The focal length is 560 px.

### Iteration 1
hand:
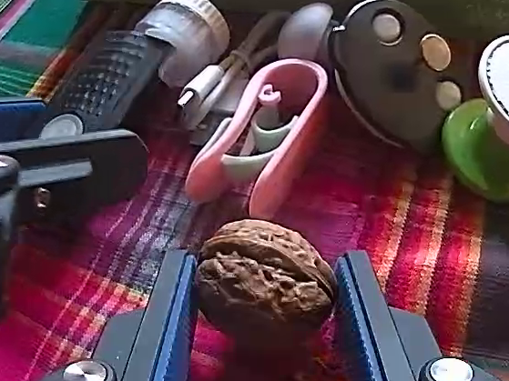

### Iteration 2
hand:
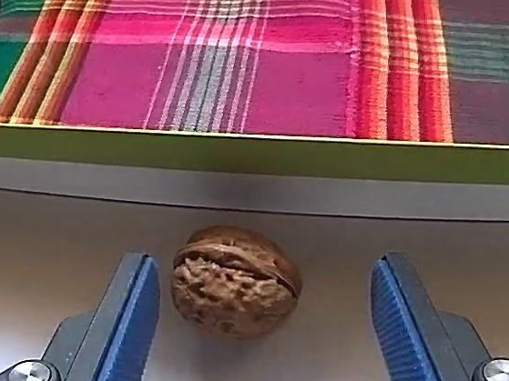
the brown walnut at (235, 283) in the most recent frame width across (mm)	30
